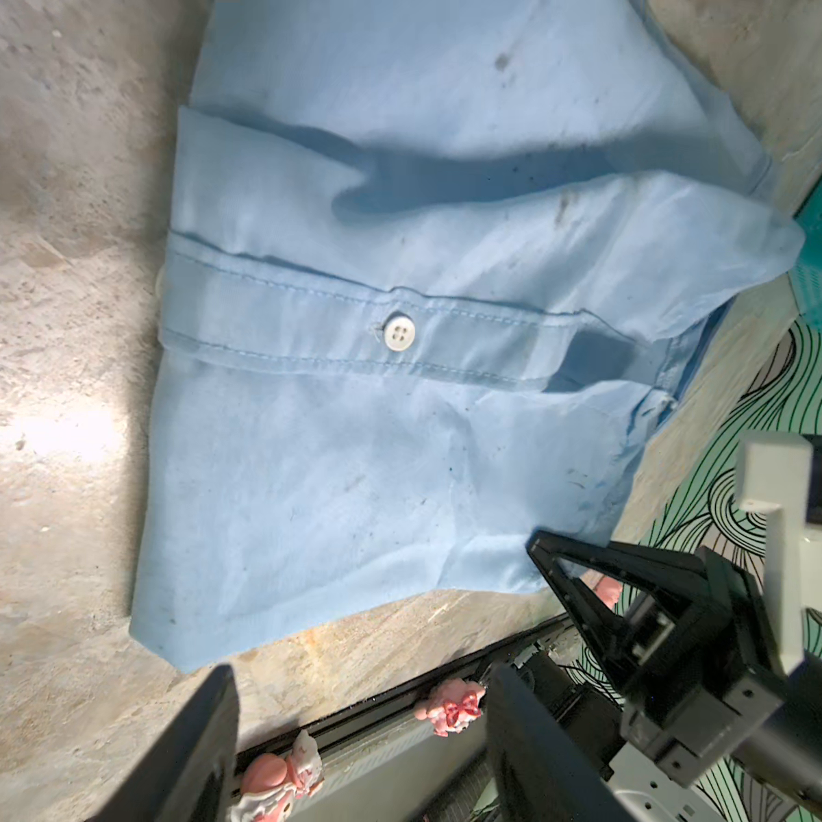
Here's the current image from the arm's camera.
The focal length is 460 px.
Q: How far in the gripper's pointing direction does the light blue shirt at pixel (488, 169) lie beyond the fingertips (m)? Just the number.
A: 0.110
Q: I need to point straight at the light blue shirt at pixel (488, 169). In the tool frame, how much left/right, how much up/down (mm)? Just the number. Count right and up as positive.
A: (+44, +89)
